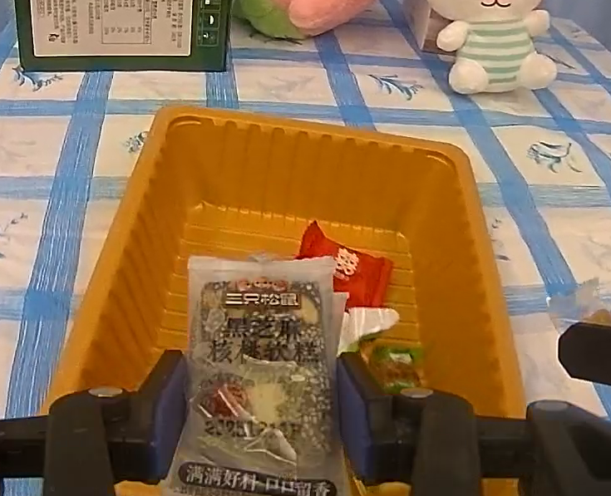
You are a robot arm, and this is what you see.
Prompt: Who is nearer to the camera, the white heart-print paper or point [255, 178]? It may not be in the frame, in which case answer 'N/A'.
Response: N/A

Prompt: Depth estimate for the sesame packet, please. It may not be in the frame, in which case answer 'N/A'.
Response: ~150mm

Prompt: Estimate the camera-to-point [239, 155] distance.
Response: ~420mm

